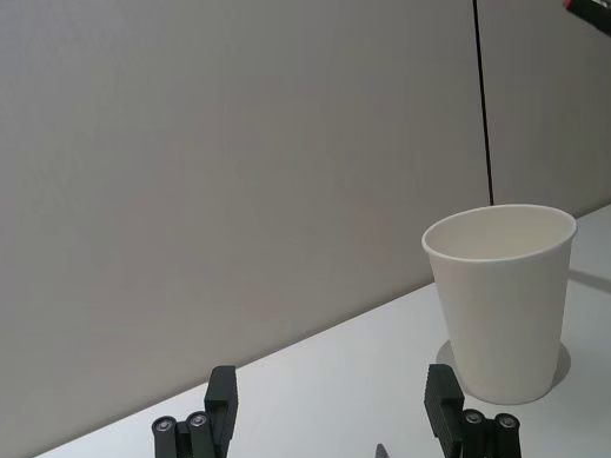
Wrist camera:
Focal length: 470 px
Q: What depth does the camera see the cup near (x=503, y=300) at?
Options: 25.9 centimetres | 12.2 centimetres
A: 25.9 centimetres
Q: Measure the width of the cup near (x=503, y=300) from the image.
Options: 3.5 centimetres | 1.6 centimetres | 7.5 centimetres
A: 7.5 centimetres
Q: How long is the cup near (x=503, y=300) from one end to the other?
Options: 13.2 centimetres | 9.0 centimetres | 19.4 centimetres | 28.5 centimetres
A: 13.2 centimetres
